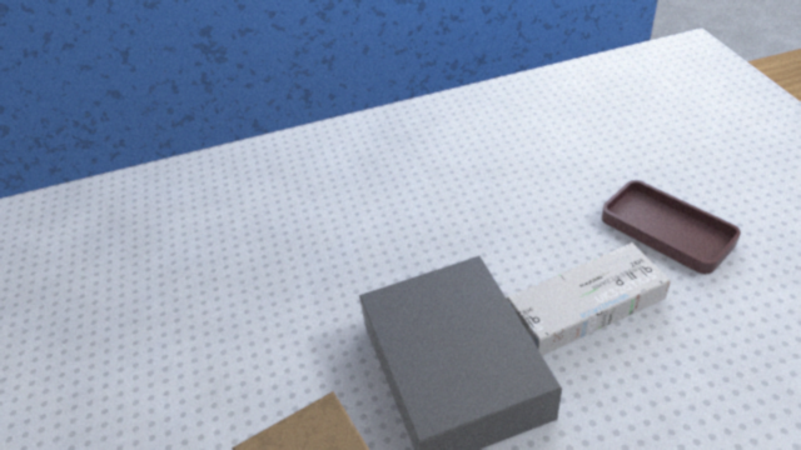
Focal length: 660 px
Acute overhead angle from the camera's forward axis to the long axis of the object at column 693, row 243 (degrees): 39°
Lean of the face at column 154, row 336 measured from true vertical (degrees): 90°
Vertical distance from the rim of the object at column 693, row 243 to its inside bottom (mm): 8 mm
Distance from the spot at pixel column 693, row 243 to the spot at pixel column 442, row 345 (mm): 185 mm
